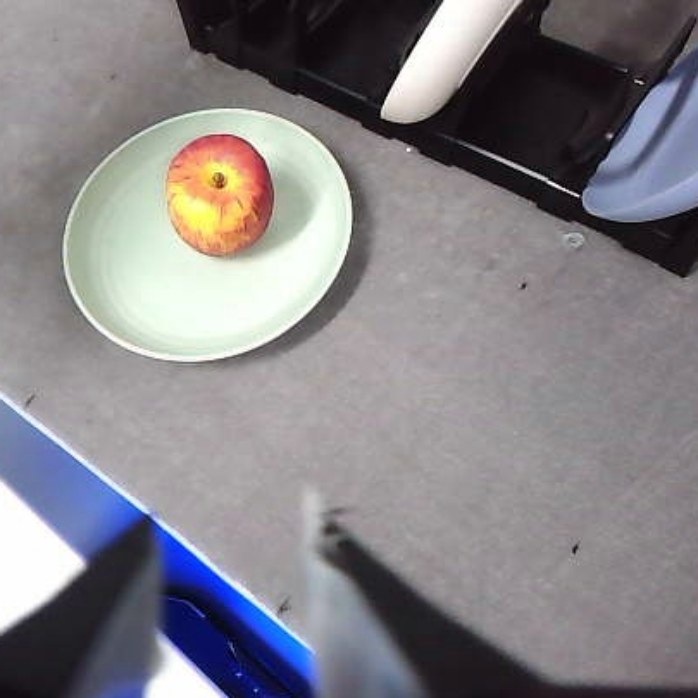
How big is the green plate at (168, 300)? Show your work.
Real span ≈ 19.8 cm
Edge pixels: (76, 301), (339, 169)
Span in the image = √((339 - 76)² + (301 - 169)²) = 294 px
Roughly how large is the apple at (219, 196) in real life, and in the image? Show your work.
Real span ≈ 7.4 cm
Edge pixels: (219, 135), (219, 255)
Span in the image = 255 - 135 = 120 px
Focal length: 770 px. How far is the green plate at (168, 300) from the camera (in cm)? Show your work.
Depth = focal length × real span / span in the image = 770 × 19.8 / 294 = 51.9 cm
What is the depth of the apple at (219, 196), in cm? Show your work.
Depth = focal length × real span / span in the image = 770 × 7.4 / 120 = 47.5 cm
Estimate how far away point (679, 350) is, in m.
0.456
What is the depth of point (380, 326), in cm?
49.8
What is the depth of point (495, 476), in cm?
44.8
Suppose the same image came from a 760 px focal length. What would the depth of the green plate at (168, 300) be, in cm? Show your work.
Depth = focal length × real span / span in the image = 760 × 19.8 / 294 = 51.2 cm
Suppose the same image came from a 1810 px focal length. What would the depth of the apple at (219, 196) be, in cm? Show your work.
Depth = focal length × real span / span in the image = 1810 × 7.4 / 120 = 111.6 cm
